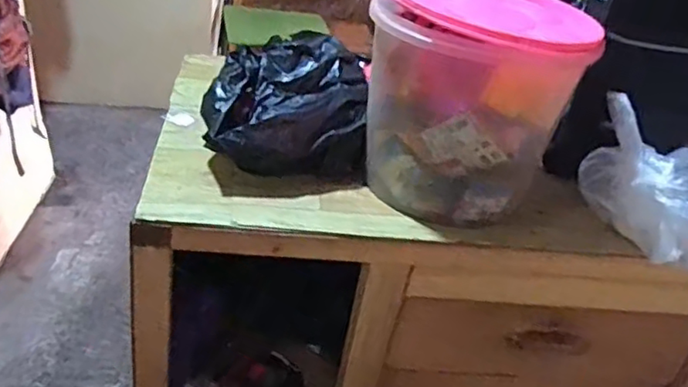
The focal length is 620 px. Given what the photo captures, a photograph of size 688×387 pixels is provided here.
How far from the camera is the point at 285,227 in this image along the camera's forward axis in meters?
0.73

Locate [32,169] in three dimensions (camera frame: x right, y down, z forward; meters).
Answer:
(-1.161, -0.088, 2.176)

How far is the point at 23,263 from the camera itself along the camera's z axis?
2110 mm

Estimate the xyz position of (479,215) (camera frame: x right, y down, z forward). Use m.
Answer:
(0.160, 0.025, 0.772)

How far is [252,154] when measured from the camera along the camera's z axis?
75.8 cm

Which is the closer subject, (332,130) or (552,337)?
(332,130)

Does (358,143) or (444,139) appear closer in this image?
(444,139)

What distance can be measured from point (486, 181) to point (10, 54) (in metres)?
1.45

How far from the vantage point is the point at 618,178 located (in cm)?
75.1

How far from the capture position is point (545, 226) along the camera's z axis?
3.160ft

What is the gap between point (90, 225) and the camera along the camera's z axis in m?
2.30

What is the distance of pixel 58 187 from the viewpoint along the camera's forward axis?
253.2 cm

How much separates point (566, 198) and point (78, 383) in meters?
1.49

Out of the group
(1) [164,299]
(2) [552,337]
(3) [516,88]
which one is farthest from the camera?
(2) [552,337]

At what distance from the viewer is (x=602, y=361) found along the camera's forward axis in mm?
905

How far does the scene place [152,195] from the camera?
2.348ft

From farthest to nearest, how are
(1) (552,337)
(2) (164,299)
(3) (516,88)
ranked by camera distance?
1. (1) (552,337)
2. (2) (164,299)
3. (3) (516,88)

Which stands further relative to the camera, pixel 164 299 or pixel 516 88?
pixel 164 299

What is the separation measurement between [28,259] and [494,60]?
6.552ft

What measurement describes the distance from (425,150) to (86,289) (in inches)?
67.29

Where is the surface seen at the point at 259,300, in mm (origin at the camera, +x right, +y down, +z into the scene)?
(-141, 174, 1006)

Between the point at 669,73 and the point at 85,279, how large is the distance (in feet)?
6.21

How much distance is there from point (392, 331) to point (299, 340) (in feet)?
0.76
